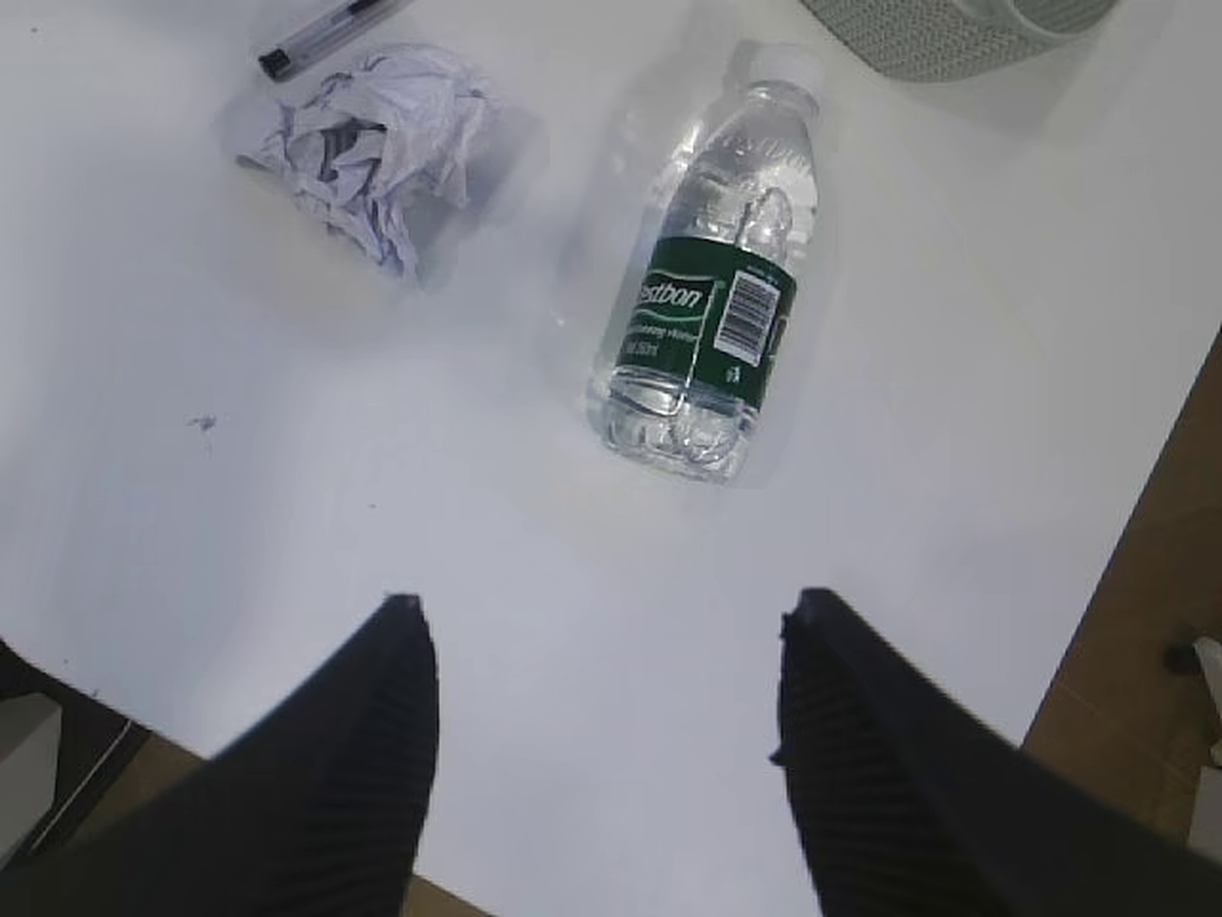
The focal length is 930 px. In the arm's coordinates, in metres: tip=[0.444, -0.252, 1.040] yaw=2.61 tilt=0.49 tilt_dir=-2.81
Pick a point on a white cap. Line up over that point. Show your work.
White cap: at (791, 65)
Going straight down, the gripper lands at: (379, 452)
Gap right in the picture: about 0.164 m
Gap up in the picture: about 0.152 m
Picture right, in the arm's axes = (cos(yaw), sin(yaw)) = (cos(2.61), sin(2.61)) = (-0.862, 0.507)
Picture up, in the arm's axes = (-sin(yaw), cos(yaw)) = (-0.507, -0.862)
Move = gap right * picture right + gap up * picture up = 0.164 * (-0.862, 0.507) + 0.152 * (-0.507, -0.862) = (-0.218, -0.048) m
New position = tip + move = (0.444, -0.252) + (-0.218, -0.048) = (0.226, -0.300) m
Distance to move = sqrt((-0.218)^2 + (-0.048)^2) = 0.223 m
Already lined up (within 0.02 m)? 0.223 >= 0.02, so no
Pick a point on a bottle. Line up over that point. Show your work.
Bottle: at (684, 386)
Going straight down, the gripper lands at: (379, 452)
Gap right in the picture: about 0.104 m
Gap up in the picture: about 0.024 m
Picture right, in the arm's axes = (cos(yaw), sin(yaw)) = (cos(2.61), sin(2.61)) = (-0.862, 0.507)
Picture up, in the arm's axes = (-sin(yaw), cos(yaw)) = (-0.507, -0.862)
Move = gap right * picture right + gap up * picture up = 0.104 * (-0.862, 0.507) + 0.024 * (-0.507, -0.862) = (-0.102, 0.032) m
New position = tip + move = (0.444, -0.252) + (-0.102, 0.032) = (0.342, -0.220) m
Distance to move = sqrt((-0.102)^2 + 0.032^2) = 0.107 m
Already lined up (within 0.02 m)? 0.107 >= 0.02, so no
